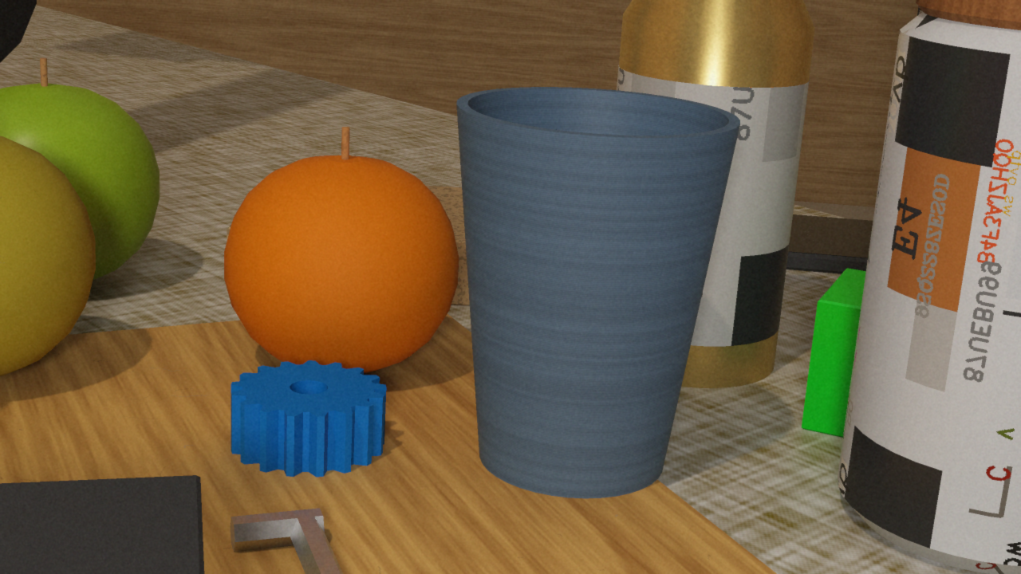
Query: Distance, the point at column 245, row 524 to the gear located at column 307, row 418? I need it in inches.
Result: 1.9
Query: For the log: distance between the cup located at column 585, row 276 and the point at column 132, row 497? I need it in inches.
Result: 5.5
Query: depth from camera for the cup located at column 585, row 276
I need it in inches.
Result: 13.7
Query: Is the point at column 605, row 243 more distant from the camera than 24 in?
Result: no
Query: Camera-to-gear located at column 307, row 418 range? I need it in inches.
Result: 14.7
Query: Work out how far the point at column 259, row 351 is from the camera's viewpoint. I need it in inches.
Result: 18.4
